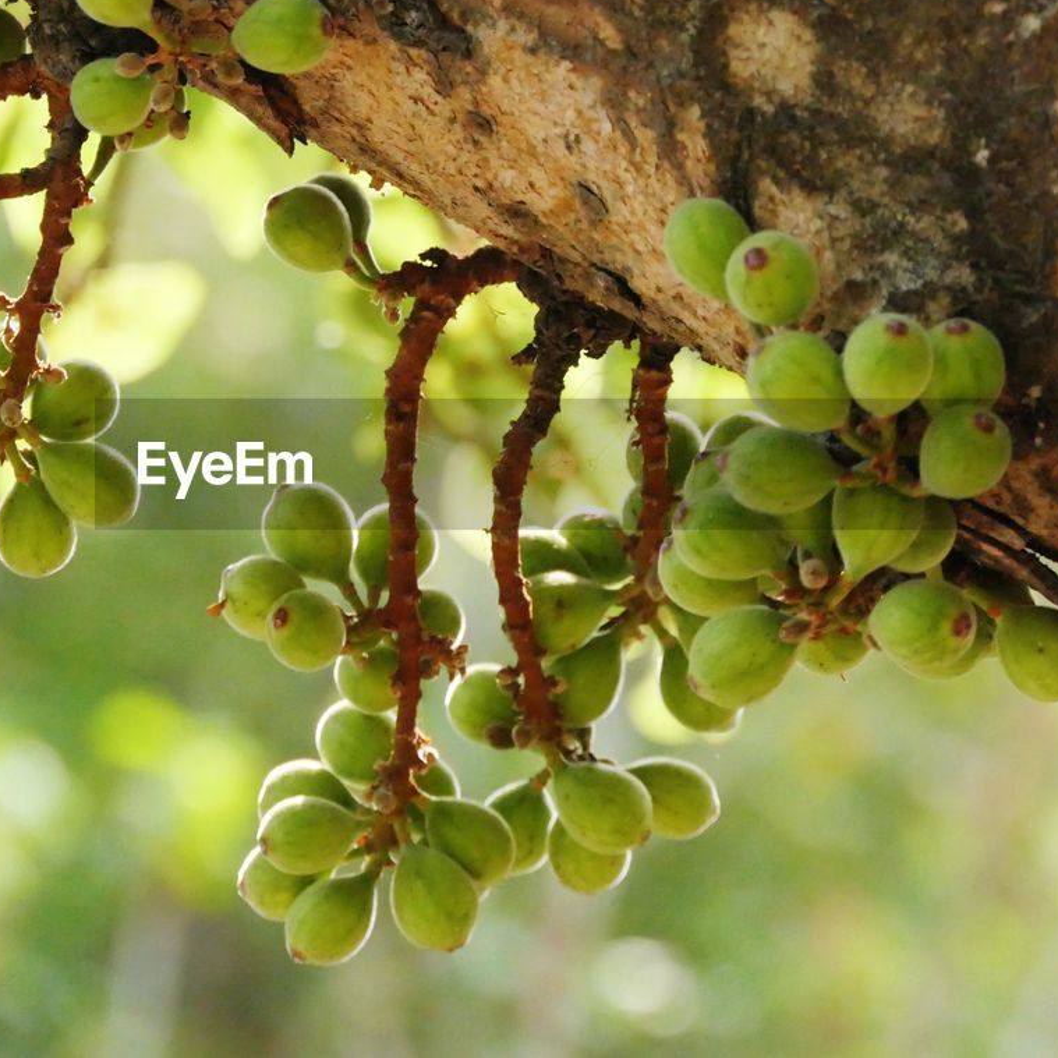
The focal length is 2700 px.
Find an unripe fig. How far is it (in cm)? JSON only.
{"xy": [726, 537], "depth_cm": 53.2}
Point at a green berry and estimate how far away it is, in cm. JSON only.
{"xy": [778, 471], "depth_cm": 51.2}
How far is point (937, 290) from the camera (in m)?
0.504
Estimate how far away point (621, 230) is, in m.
0.548
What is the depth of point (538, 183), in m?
0.551
